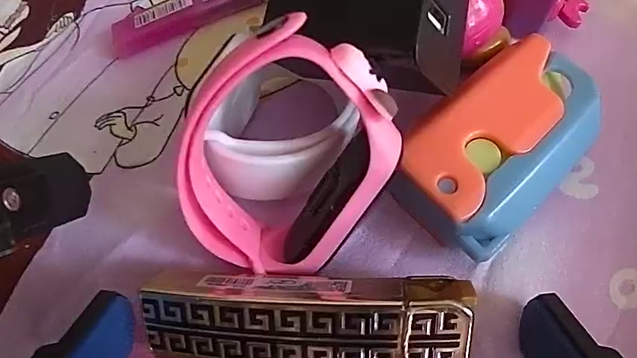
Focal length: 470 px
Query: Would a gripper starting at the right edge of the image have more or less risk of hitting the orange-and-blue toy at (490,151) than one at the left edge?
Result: More.
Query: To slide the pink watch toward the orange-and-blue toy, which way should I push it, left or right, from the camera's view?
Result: Right.
